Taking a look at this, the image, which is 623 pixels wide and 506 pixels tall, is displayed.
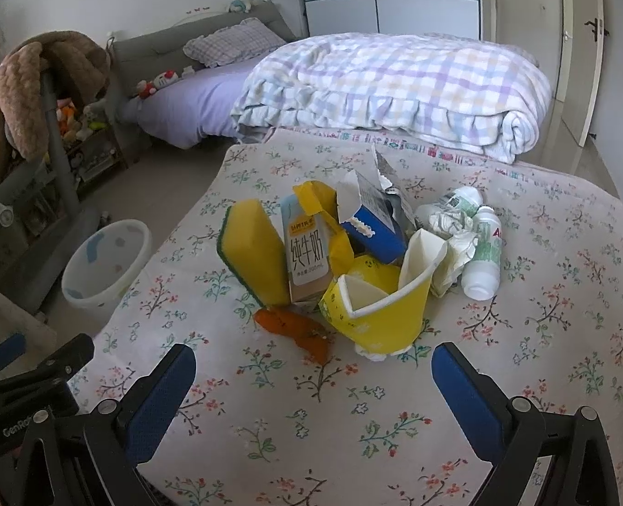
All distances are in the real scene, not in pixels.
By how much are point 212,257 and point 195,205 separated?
134 mm

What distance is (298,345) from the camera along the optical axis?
230mm

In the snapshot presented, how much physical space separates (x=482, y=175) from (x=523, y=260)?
16.6 centimetres

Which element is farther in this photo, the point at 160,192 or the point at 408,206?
the point at 160,192

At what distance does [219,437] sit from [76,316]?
0.882 meters

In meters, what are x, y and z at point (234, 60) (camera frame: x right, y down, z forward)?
(-0.463, -1.167, 1.376)

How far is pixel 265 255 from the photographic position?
21.7cm

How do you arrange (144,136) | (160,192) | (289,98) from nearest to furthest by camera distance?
(289,98) < (160,192) < (144,136)

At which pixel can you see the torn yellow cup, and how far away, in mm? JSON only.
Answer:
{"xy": [375, 314], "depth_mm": 148}

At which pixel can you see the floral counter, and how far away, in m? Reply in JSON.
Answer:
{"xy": [405, 437], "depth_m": 0.163}

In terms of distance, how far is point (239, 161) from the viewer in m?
0.484

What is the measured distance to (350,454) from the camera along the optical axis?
16.1 cm

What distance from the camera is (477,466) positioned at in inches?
5.26

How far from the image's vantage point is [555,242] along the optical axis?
0.263 metres

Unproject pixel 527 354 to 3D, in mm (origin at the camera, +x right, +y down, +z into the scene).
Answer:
(192, 87, 185)

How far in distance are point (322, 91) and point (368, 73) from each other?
101 mm

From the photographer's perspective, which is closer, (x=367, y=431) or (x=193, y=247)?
(x=367, y=431)

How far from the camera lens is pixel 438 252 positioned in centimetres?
20.2

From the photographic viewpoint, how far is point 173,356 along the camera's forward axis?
92 millimetres
